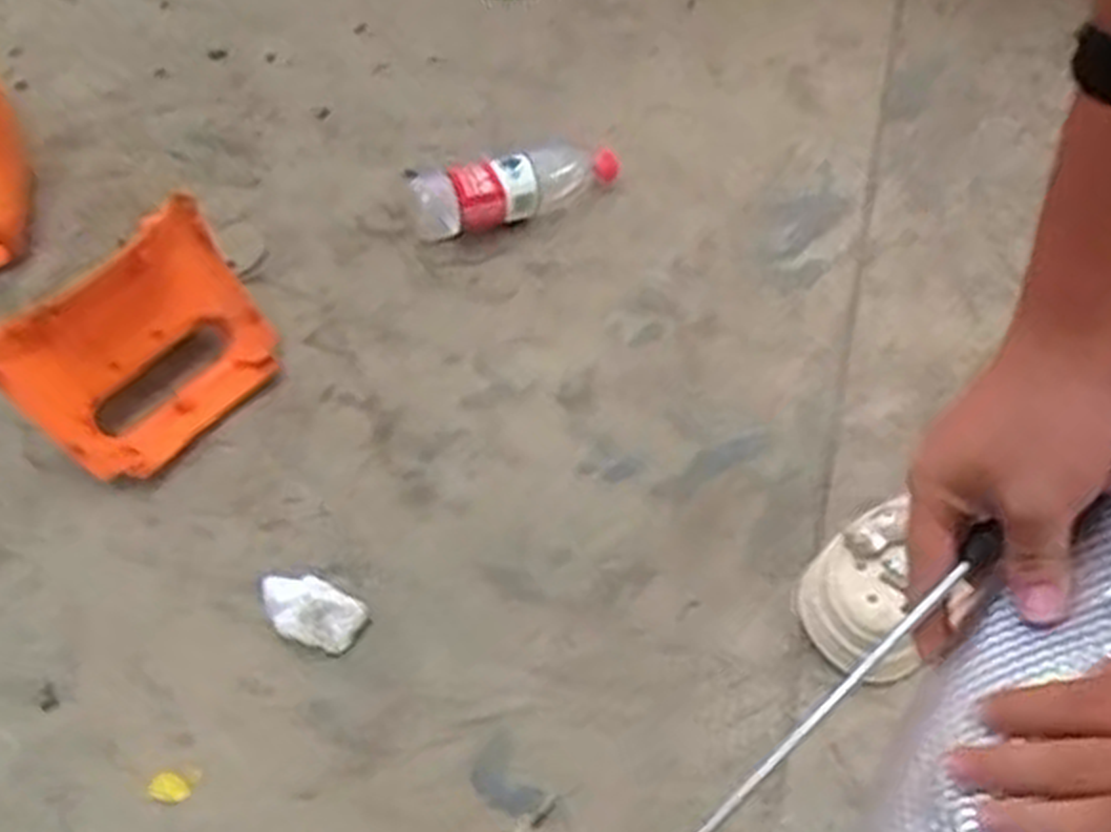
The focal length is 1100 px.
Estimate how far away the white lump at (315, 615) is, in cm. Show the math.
Opposite edges: (260, 583), (368, 624)
Real size ~ 9.6 cm
Size in pixels = sqrt((368 - 260)**2 + (624 - 583)**2) = 116 px
Distance from the camera = focal length * real size / size in pixels = 1100 * 9.6 / 116 = 91.0 cm
